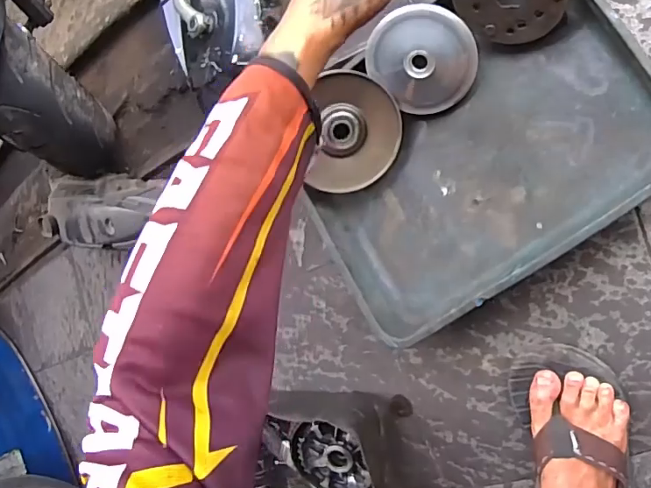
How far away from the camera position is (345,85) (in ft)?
1.724

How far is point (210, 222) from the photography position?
0.934 ft

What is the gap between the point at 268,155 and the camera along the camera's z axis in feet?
0.991

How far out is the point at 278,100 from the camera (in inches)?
11.85

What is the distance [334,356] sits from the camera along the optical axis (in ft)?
2.090

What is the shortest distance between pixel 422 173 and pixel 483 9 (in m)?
0.177

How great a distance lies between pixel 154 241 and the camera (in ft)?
0.921

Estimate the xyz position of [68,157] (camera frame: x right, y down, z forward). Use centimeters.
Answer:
(-35.8, -10.4, 66.5)

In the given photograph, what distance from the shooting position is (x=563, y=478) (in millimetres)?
438

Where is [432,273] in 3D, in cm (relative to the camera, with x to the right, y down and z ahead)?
(10.9, 3.0, 54.3)

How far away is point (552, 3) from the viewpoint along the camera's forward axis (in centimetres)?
41.9

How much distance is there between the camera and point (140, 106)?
2.699 ft

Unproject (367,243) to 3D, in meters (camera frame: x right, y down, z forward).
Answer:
(0.044, -0.001, 0.575)
